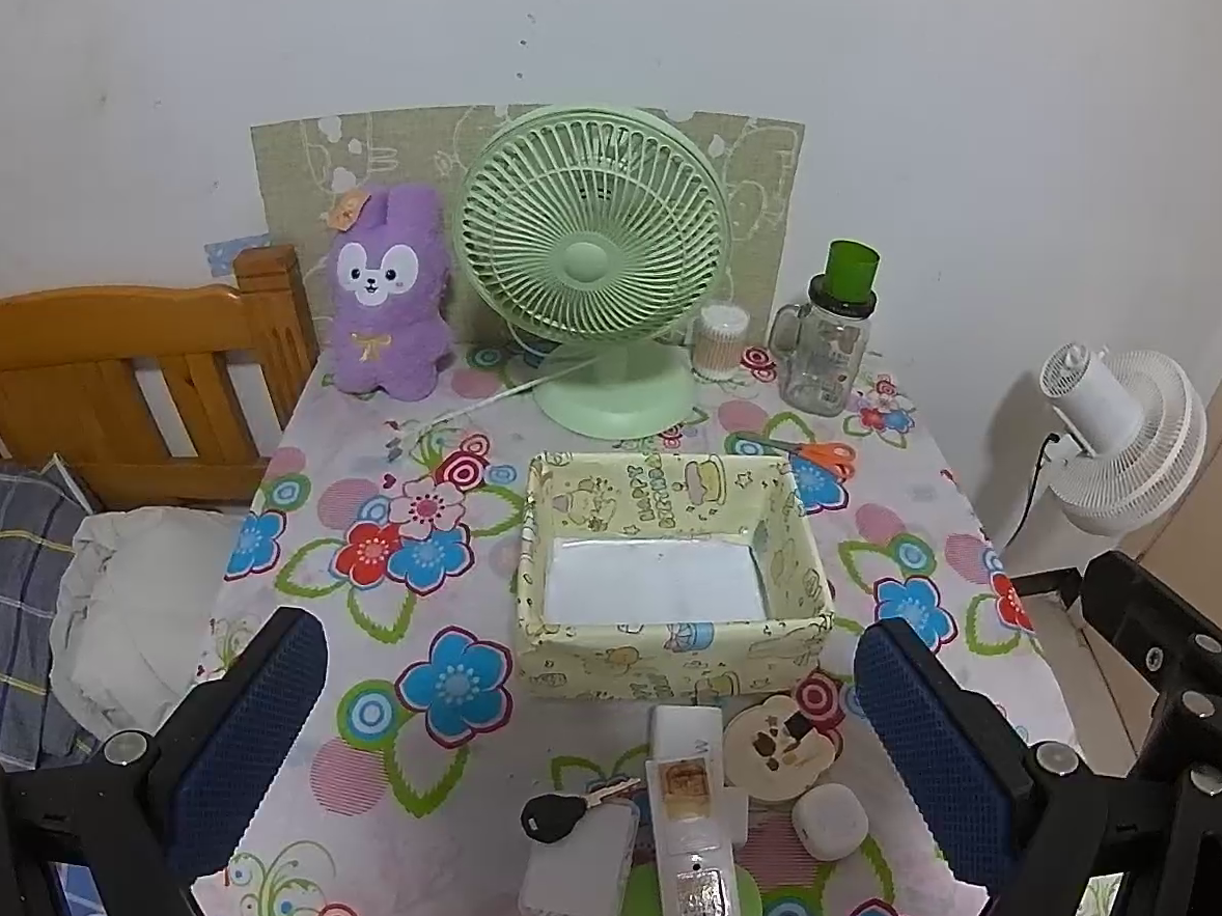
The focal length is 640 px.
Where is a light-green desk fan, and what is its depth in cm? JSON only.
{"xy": [592, 218], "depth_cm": 44.2}
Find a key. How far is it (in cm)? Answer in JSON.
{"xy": [547, 817], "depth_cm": 32.4}
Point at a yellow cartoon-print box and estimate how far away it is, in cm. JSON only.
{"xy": [662, 578], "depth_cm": 49.9}
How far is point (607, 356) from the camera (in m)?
0.653
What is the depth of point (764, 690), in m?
0.417
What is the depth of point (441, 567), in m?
0.509
